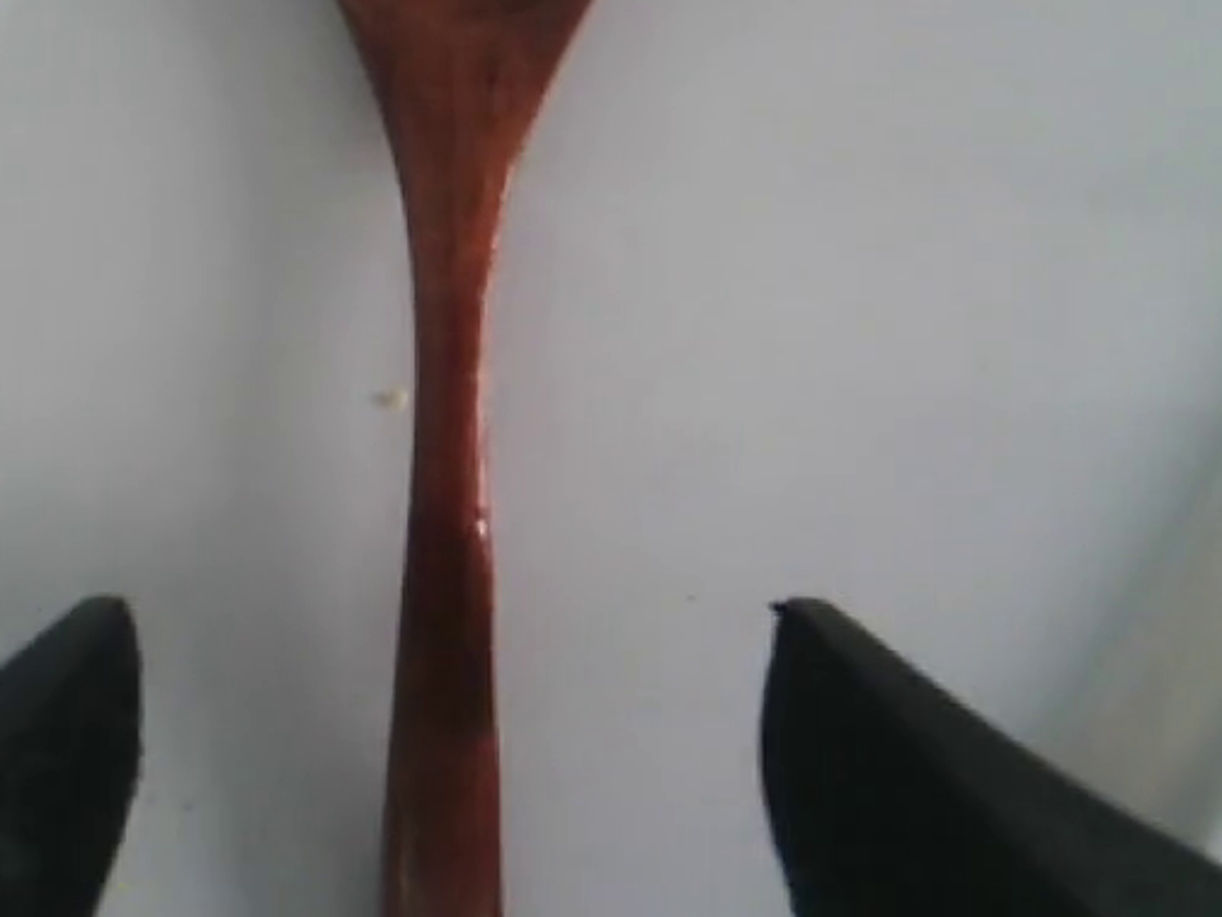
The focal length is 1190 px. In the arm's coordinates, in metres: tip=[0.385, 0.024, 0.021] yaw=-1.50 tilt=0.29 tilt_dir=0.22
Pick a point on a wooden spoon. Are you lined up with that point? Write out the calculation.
Wooden spoon: at (449, 445)
Spot straight below the gripper: (463, 625)
Error right in the image ≈ -0.002 m
Error up in the image ≈ 0.021 m
Image right, in the arm's axes = (cos(yaw), sin(yaw)) = (cos(-1.50), sin(-1.50)) = (0.071, -0.997)
Image up, in the arm's axes = (-sin(yaw), cos(yaw)) = (0.997, 0.071)
Move = error right × image right + error up × image up = -0.002 × (0.071, -0.997) + 0.021 × (0.997, 0.071) = (0.021, 0.003) m
New position = tip + move = (0.385, 0.024) + (0.021, 0.003) = (0.406, 0.027) m
Length of the move = √(0.021² + 0.003²) = 0.021 m
Lined up (within 0.02 m)? 0.021 ≥ 0.02, so no
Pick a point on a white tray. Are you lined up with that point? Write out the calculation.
White tray: at (905, 200)
Spot straight below the gripper: (463, 625)
Error right in the image ≈ 0.052 m
Error up in the image ≈ 0.050 m
Image right, in the arm's axes = (cos(yaw), sin(yaw)) = (cos(-1.50), sin(-1.50)) = (0.071, -0.997)
Image up, in the arm's axes = (-sin(yaw), cos(yaw)) = (0.997, 0.071)
Move = error right × image right + error up × image up = 0.052 × (0.071, -0.997) + 0.050 × (0.997, 0.071) = (0.054, -0.048) m
New position = tip + move = (0.385, 0.024) + (0.054, -0.048) = (0.439, -0.024) m
Length of the move = √(0.054² + (-0.048)²) = 0.072 m
Lined up (within 0.02 m)? 0.072 ≥ 0.02, so no
